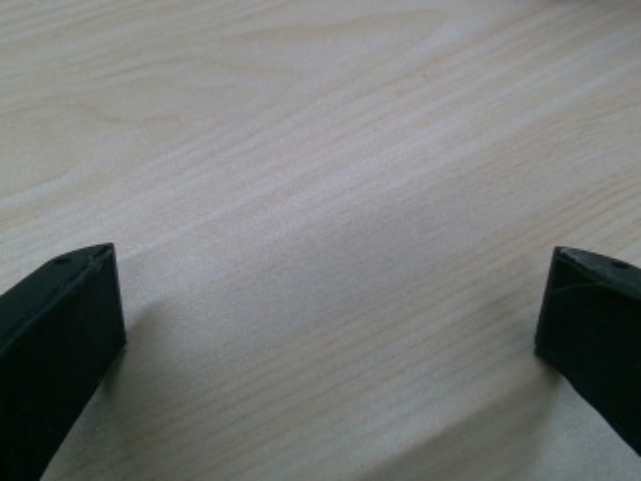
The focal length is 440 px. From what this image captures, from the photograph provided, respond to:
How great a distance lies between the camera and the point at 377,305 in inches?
4.12

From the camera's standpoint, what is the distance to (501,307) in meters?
0.106

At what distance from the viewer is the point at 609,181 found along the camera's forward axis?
124 mm

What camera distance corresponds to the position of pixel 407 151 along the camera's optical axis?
125 mm

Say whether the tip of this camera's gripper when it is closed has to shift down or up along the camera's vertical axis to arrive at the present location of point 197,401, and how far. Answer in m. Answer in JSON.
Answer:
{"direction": "down", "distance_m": 0.028}

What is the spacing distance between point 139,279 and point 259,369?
3.7 centimetres

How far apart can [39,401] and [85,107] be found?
9.7 cm

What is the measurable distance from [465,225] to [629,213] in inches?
1.74

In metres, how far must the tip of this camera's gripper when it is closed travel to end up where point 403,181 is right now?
0.032

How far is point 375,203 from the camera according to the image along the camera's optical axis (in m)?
0.117

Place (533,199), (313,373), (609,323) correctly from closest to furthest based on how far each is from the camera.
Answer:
(609,323)
(313,373)
(533,199)

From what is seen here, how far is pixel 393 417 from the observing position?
94 millimetres

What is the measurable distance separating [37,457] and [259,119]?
0.098 meters

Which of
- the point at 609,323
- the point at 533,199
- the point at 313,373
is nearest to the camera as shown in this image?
the point at 609,323

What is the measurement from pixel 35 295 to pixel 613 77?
0.546ft

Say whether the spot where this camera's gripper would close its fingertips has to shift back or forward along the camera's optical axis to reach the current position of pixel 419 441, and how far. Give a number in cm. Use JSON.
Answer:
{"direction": "back", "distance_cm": 2.1}

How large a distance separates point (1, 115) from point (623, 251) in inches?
6.99

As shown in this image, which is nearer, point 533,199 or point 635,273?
point 635,273

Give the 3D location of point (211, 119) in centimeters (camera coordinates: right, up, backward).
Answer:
(-3.2, 3.6, -12.7)

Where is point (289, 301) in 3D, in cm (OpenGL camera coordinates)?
(-0.8, -1.5, -10.4)

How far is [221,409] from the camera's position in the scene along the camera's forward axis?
9.3 cm

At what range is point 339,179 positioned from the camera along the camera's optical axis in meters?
0.120

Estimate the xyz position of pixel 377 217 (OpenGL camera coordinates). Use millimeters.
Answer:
(15, 6, -115)

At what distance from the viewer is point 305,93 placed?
0.435ft

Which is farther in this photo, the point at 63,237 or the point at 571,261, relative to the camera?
the point at 63,237

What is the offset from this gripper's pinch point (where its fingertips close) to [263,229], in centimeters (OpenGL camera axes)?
(-1.7, 1.0, 0.2)
